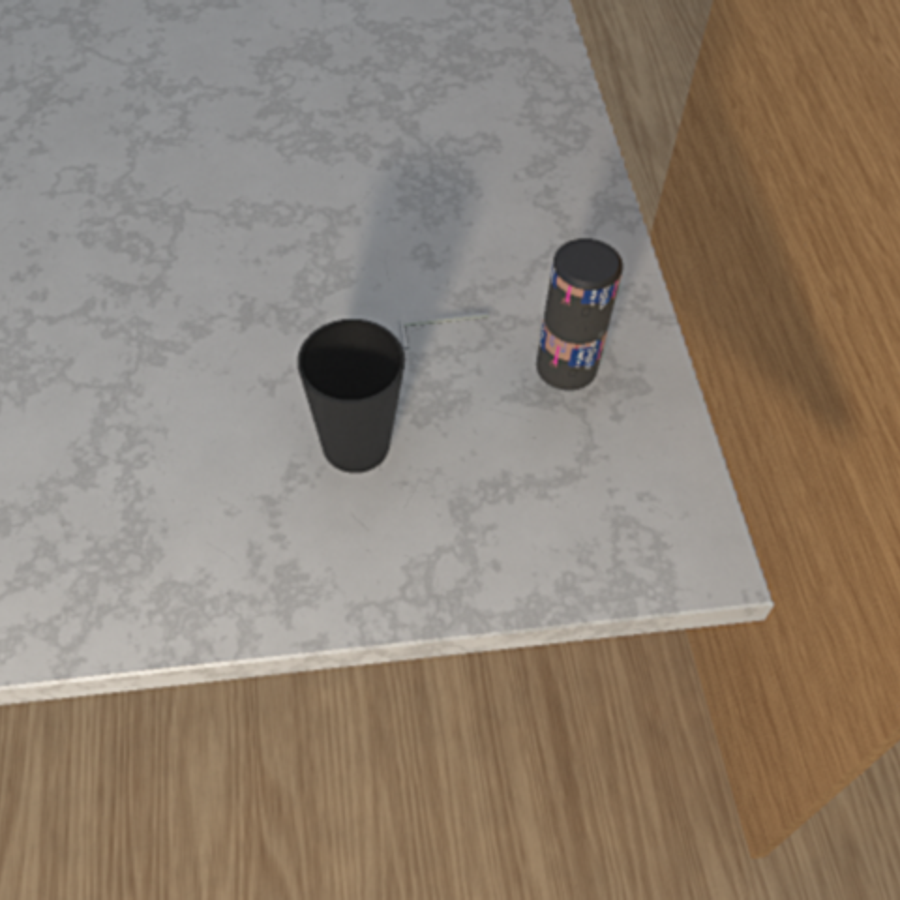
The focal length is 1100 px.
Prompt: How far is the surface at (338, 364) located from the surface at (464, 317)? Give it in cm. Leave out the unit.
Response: 16

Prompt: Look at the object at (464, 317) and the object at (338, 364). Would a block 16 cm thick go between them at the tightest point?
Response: no

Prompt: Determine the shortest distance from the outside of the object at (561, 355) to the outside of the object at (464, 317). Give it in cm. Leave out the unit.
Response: 6

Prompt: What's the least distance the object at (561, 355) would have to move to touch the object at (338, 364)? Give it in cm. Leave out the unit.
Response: 13

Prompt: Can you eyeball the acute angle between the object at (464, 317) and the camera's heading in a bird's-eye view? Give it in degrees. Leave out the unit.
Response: 77

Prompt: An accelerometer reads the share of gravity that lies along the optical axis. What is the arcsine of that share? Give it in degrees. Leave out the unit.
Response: 56

